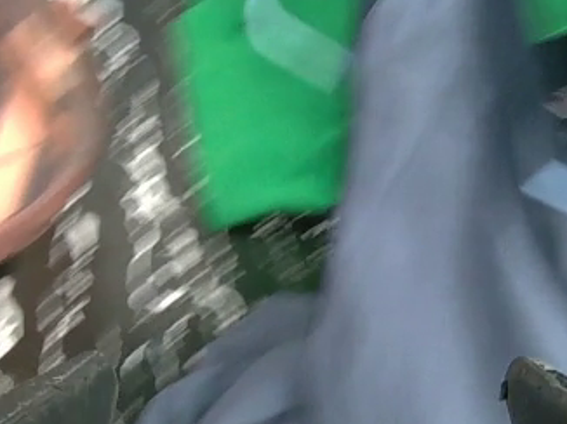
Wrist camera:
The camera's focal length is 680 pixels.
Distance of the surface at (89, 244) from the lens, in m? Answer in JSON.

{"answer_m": 0.486}

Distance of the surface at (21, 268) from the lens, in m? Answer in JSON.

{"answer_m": 0.464}

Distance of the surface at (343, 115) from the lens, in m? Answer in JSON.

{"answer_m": 0.505}

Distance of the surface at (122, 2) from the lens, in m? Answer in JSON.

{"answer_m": 0.637}

